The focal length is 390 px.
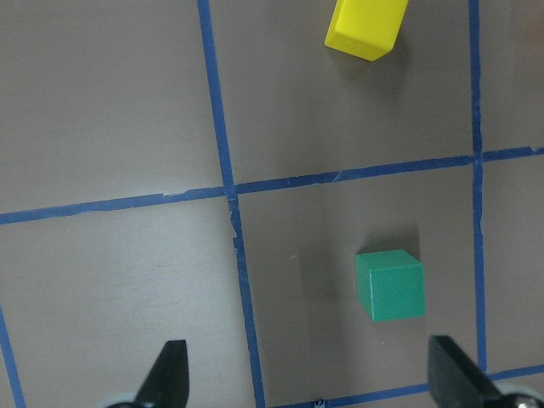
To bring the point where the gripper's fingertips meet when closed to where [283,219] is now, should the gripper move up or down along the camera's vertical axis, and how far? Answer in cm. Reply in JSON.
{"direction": "up", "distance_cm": 4.2}

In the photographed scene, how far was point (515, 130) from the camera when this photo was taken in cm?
38.5

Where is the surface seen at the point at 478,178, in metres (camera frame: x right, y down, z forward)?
(0.202, -0.025, 0.390)

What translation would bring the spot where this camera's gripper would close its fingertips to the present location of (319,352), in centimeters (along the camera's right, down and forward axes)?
(3.4, 9.8, 25.2)

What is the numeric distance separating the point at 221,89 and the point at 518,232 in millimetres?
331

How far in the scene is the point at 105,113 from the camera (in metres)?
0.359

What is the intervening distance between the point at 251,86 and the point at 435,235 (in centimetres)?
23.5

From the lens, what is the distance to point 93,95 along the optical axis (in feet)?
1.168

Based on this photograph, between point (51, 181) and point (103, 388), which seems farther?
point (103, 388)

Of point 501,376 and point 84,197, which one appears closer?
point 84,197

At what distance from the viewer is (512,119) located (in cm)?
38.3

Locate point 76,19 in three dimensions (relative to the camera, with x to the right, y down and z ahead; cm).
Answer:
(-17.5, -16.2, 34.4)

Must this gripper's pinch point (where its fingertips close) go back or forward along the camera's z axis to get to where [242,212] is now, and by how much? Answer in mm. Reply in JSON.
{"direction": "forward", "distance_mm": 222}

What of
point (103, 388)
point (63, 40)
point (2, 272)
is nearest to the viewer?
point (63, 40)

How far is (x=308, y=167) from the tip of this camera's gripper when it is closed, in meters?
0.238

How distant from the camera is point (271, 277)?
395 mm

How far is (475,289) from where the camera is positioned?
0.411 m

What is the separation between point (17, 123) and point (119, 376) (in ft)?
0.874

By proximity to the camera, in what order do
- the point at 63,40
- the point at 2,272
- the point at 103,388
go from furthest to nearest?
the point at 103,388 > the point at 2,272 > the point at 63,40

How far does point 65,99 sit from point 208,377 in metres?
0.306

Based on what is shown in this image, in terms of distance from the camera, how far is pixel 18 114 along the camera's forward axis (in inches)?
13.97

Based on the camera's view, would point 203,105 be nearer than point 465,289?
Yes

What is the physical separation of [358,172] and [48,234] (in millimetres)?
303

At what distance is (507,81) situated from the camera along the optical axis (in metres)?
0.376

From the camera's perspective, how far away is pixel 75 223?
1.230 ft

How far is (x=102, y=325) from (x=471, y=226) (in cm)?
38.5

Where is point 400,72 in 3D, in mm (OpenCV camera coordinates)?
(117, -123, 369)
